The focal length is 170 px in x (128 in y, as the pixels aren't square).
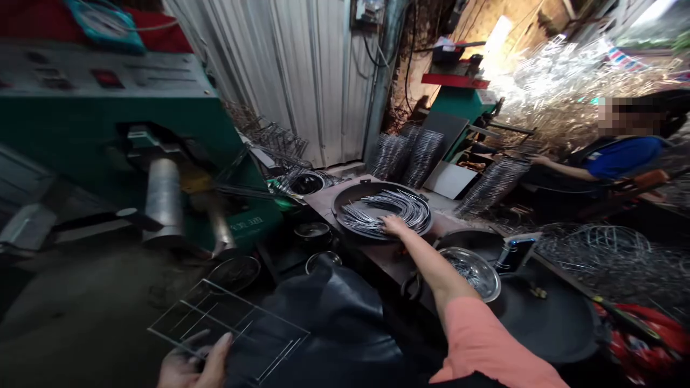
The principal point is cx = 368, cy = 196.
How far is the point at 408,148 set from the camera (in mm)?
1579

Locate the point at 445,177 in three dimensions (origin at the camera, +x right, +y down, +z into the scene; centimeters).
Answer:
(76.5, -25.6, 169.7)

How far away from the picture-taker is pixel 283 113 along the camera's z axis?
1.052 metres

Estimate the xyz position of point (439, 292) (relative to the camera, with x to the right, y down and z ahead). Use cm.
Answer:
(13.4, 23.7, 32.3)

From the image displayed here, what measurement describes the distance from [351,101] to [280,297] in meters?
1.530

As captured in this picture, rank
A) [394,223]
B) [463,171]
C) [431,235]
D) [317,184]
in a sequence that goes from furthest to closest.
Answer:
[463,171], [317,184], [431,235], [394,223]

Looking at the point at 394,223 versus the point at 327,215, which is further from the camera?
the point at 327,215

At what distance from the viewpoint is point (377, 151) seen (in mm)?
1387

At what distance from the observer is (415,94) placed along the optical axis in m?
1.816

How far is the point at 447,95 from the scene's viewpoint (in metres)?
1.284

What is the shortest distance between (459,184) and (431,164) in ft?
1.269

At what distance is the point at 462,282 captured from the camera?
0.321 m

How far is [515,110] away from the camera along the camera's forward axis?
7.852ft

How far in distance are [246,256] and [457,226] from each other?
3.555ft

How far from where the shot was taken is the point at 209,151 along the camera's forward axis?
0.472 meters

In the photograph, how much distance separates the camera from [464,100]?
1.255 meters

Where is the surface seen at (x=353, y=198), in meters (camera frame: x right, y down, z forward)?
(-0.069, 0.005, 0.783)

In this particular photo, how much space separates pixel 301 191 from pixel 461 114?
1419 mm

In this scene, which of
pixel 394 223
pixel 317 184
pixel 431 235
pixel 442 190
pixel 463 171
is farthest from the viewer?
pixel 442 190

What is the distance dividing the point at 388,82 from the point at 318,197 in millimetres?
1232

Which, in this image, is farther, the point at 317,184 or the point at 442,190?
the point at 442,190

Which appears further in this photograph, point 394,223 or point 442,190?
point 442,190

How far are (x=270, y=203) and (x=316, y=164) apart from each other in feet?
2.855
